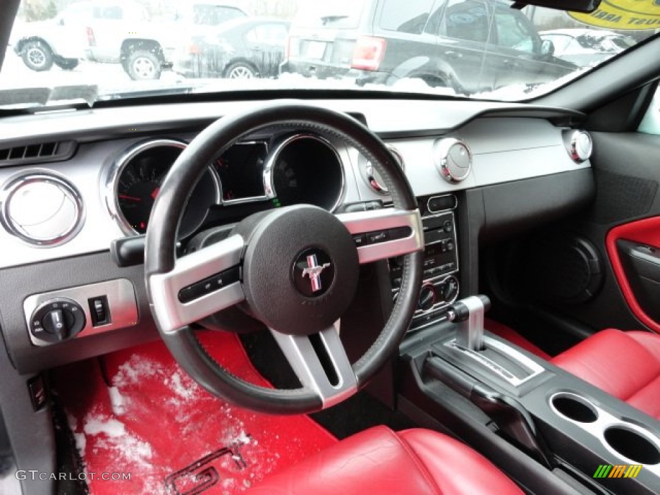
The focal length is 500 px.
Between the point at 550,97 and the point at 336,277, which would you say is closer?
the point at 336,277

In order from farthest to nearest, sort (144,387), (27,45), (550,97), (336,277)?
(550,97)
(144,387)
(27,45)
(336,277)

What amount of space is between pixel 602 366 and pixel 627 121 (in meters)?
1.17

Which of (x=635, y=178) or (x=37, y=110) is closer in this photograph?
(x=37, y=110)

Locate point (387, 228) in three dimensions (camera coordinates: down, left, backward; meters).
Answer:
(-0.04, -0.12, -1.02)

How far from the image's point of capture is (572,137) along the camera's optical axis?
1989 mm

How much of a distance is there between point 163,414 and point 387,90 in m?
1.37

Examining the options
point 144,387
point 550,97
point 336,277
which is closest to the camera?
point 336,277

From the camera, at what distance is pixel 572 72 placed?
210cm

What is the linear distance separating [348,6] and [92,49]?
938 millimetres

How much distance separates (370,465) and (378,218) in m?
0.48

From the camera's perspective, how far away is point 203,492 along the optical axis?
1525 mm

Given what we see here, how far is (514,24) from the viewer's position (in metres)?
2.01

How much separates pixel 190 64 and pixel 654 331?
1896 mm

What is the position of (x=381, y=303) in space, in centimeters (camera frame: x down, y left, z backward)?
(16, -15, -145)

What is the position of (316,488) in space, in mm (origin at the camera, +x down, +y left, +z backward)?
(449, 25, -936)

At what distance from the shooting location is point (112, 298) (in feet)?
3.54

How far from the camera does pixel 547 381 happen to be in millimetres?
1239

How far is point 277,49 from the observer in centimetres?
157

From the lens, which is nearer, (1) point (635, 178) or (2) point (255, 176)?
(2) point (255, 176)

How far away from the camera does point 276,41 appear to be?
1557 millimetres

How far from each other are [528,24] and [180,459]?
2.04 metres

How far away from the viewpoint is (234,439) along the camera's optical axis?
1.68 metres
